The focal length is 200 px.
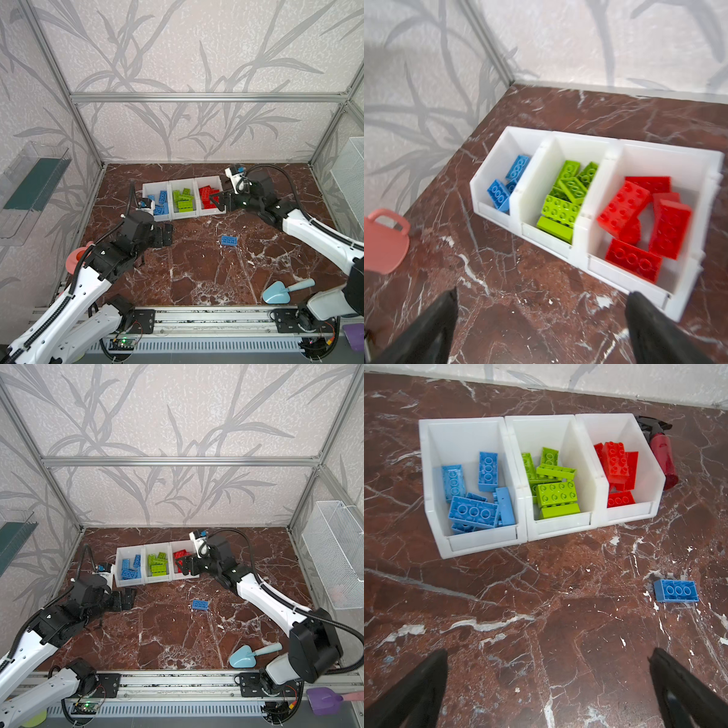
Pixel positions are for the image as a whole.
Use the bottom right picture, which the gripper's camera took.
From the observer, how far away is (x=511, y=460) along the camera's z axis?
11.59 inches

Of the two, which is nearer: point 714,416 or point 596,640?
point 596,640

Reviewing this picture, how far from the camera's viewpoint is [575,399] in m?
0.489

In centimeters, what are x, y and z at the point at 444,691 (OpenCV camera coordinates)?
(-4.7, 6.2, 9.4)

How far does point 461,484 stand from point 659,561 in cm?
37.1

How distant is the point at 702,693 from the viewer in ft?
0.214

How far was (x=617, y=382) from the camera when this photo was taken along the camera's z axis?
1.743 ft

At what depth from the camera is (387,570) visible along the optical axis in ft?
0.943

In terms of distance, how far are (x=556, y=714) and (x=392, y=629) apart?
0.234 meters

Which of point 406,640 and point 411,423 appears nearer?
point 406,640

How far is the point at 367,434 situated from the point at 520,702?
47.0 centimetres

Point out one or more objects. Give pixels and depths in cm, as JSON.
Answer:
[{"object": "red spray bottle", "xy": [663, 455], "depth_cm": 41.0}, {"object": "single blue lego", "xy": [675, 590], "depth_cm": 33.1}]

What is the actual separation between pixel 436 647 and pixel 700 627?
409 mm

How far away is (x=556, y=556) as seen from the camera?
0.339 m

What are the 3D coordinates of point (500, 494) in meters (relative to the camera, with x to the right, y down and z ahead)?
(-0.072, -0.076, 0.323)

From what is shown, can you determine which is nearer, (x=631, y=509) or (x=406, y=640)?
(x=406, y=640)

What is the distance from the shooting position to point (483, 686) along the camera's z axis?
26.0cm

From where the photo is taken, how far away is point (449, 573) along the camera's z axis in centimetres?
30.0
